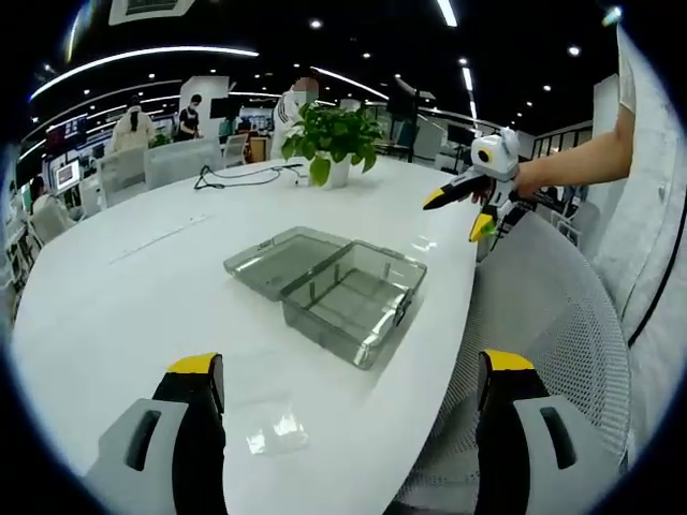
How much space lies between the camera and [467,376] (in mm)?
198

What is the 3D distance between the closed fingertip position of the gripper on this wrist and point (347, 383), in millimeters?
94

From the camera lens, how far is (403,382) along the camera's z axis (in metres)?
0.191

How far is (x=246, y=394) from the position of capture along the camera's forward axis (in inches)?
6.35

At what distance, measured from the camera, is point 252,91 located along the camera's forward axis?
13.344 ft

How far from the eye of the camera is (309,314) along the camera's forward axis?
204mm

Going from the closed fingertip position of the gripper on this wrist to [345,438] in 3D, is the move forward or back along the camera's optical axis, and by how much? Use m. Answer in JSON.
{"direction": "forward", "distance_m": 0.025}

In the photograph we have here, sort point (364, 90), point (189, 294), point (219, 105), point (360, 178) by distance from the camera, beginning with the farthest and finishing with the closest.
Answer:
point (364, 90), point (219, 105), point (360, 178), point (189, 294)

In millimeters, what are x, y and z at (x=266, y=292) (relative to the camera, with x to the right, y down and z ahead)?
(-90, 40, 236)

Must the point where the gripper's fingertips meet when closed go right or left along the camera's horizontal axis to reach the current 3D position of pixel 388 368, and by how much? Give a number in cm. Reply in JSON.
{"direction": "right", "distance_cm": 3.6}

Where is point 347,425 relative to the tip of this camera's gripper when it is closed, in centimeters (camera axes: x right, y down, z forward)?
(-0.5, 8.4, 3.6)

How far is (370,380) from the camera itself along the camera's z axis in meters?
0.193

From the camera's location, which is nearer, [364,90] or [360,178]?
[360,178]

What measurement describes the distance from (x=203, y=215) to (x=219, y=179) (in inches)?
16.58

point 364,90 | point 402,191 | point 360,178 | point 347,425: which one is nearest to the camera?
point 347,425

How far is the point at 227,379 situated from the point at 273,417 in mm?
60

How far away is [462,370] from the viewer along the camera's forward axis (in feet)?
0.682

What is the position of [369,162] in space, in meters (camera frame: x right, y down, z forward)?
(0.071, -0.314, 0.712)

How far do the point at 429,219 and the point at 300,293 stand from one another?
461 millimetres

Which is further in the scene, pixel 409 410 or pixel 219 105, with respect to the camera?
pixel 219 105

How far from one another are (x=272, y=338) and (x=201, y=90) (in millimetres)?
5819

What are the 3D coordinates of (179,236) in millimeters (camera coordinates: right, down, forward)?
(-356, -41, 379)

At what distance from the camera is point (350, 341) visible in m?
0.182

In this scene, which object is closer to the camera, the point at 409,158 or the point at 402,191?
the point at 402,191

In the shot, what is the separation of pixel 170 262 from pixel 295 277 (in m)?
0.248

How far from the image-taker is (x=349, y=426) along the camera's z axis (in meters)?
0.150
